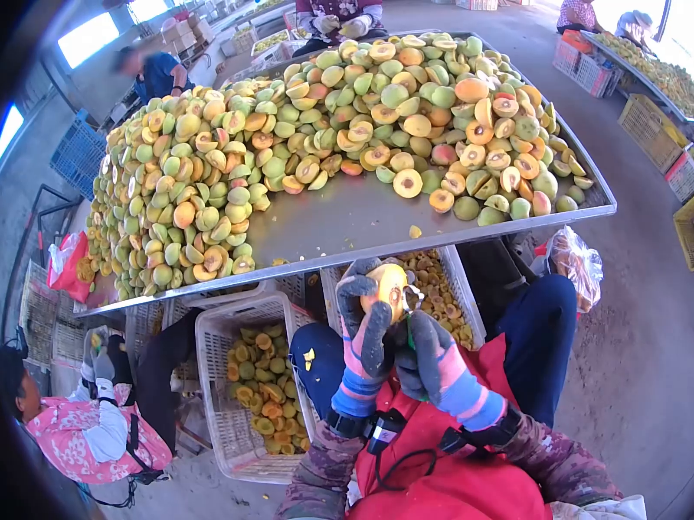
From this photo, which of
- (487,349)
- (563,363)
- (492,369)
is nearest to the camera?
(563,363)

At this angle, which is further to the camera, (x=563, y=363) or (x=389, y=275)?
(x=563, y=363)

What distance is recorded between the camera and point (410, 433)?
0.374 m

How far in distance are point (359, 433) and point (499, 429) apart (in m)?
0.171

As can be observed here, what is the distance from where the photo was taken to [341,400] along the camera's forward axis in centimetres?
29.1

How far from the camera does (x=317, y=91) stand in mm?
587

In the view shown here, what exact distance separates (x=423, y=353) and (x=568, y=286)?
1.032 feet

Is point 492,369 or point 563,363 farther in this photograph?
point 492,369

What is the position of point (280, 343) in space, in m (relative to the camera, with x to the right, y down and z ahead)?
(-0.239, 0.287, 0.880)

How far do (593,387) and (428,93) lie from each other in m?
1.141

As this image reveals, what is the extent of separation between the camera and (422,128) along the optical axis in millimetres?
527

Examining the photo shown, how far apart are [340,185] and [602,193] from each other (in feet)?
2.292

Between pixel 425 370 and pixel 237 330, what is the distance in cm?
82.7

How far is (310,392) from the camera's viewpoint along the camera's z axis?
1.700 ft

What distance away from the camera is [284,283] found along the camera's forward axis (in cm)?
85.4

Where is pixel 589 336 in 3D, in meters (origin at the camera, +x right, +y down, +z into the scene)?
(0.906, 0.298, 0.665)

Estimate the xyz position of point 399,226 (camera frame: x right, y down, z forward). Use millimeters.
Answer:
(112, -71, 560)

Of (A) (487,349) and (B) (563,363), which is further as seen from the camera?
(A) (487,349)

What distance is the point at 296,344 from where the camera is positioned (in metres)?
0.570

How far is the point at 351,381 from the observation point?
0.285m

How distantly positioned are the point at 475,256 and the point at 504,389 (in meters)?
0.475

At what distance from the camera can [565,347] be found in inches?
12.66

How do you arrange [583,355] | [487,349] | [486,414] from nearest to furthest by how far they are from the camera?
[486,414]
[487,349]
[583,355]
